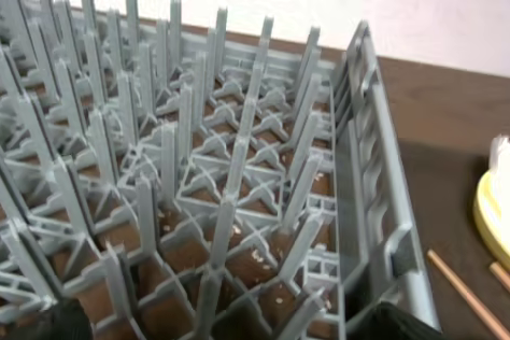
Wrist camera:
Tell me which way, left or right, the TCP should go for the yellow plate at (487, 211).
Right
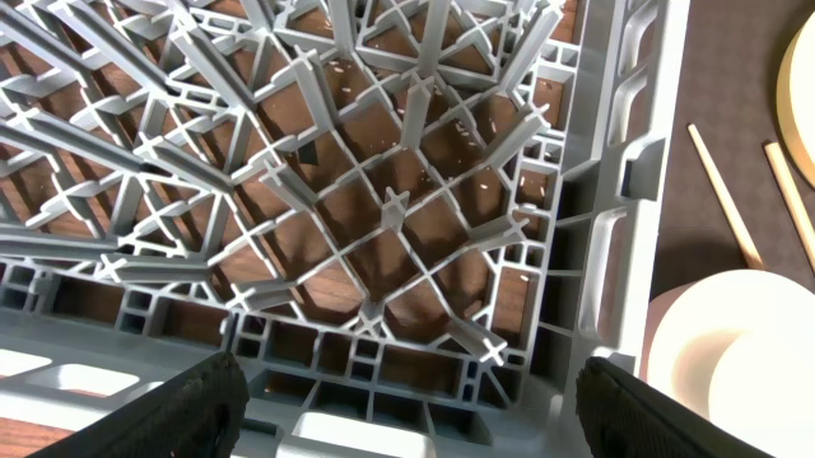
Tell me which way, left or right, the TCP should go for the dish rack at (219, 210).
Left
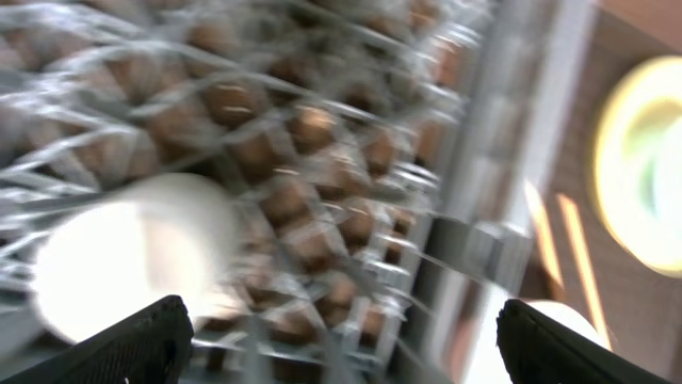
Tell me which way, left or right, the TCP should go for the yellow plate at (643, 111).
Right
